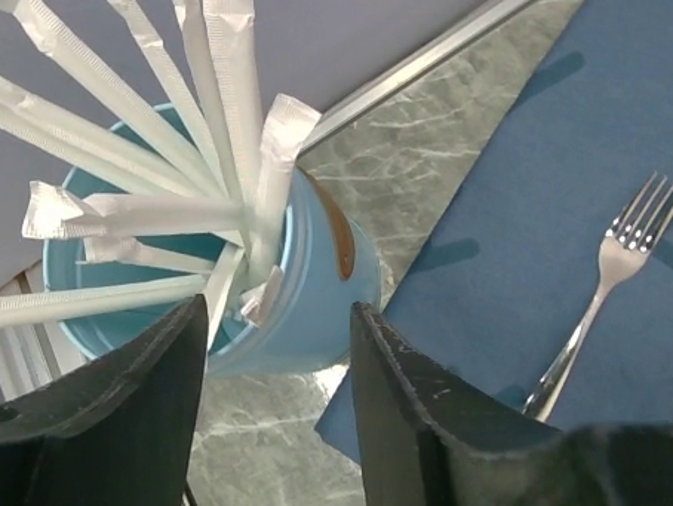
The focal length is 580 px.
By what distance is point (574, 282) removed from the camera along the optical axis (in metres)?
0.311

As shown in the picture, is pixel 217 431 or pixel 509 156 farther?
pixel 217 431

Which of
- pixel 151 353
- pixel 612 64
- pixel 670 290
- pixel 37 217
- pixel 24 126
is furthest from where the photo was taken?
pixel 612 64

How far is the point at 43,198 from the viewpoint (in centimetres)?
13.1

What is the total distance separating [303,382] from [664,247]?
20.8cm

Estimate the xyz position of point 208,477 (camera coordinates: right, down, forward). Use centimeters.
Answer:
(-7.8, 13.6, 35.0)

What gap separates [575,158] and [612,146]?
0.020m

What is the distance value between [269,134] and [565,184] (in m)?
0.206

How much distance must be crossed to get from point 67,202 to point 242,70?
63mm

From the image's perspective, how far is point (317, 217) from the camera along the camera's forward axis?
0.226m

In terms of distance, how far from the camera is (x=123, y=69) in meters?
0.282

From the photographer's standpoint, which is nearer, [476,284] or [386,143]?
[476,284]

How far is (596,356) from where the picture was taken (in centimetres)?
30.4

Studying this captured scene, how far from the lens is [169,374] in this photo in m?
0.100

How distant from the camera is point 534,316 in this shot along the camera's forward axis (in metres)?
0.312

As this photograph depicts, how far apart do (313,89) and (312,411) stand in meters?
0.206

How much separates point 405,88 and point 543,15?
3.55 inches

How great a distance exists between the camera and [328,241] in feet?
0.774

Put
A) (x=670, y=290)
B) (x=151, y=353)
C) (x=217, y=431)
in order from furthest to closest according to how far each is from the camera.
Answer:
(x=217, y=431) → (x=670, y=290) → (x=151, y=353)

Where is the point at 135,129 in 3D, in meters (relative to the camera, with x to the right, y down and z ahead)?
(-0.077, -0.047, 0.216)

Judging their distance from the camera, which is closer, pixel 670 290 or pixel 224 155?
pixel 224 155

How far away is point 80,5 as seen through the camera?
9.35 inches

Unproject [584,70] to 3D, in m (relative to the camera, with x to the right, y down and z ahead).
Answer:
(0.137, -0.101, 0.327)
